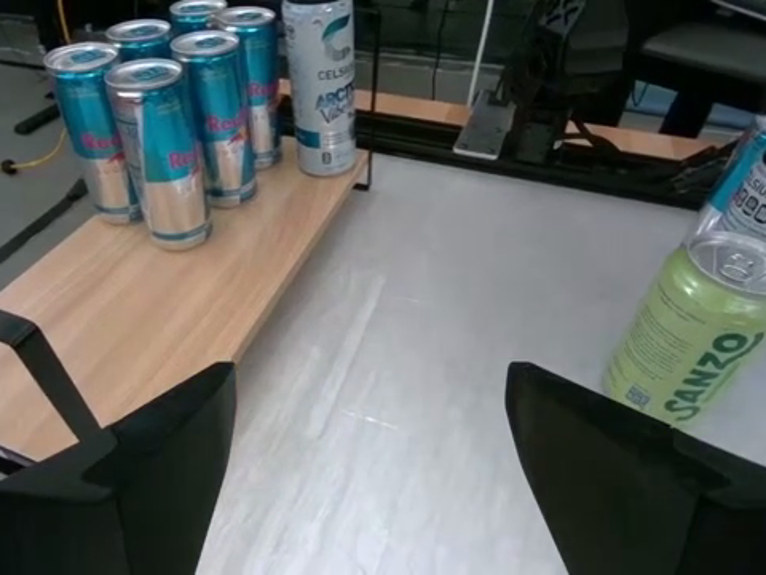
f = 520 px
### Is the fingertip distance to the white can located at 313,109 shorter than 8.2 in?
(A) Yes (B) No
B

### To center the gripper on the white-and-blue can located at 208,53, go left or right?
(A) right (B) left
B

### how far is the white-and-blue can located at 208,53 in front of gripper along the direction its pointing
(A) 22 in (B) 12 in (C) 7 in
B

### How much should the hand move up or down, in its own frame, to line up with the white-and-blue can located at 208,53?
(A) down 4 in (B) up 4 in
B

